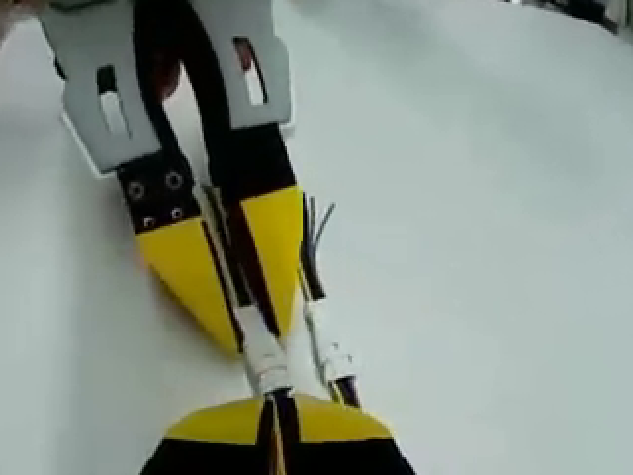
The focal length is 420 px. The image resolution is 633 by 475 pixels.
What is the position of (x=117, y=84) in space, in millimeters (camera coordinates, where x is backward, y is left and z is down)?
(-119, 64, -50)

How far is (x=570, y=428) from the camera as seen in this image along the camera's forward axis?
0.457ft

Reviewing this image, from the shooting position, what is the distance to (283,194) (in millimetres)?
137

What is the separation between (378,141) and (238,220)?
0.483 ft

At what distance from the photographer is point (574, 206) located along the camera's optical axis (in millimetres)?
239

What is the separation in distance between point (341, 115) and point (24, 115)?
0.757 feet

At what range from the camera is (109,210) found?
191 millimetres

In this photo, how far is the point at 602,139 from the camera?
31.6 cm

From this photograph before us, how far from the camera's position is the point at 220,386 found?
0.462ft

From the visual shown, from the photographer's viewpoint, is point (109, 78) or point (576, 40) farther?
point (576, 40)

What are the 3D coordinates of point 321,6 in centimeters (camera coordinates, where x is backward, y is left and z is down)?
(-45.1, -1.2, -27.6)

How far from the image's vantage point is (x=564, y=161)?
27.5 centimetres

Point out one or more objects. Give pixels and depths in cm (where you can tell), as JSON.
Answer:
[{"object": "white connector", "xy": [270, 373], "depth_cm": 13.6}, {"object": "spare cable", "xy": [323, 335]}]

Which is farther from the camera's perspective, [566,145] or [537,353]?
[566,145]

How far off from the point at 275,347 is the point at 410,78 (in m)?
0.271

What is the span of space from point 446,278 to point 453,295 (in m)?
0.010

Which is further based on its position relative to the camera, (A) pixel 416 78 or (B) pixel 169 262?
(A) pixel 416 78

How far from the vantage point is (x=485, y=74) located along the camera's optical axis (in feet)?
1.193
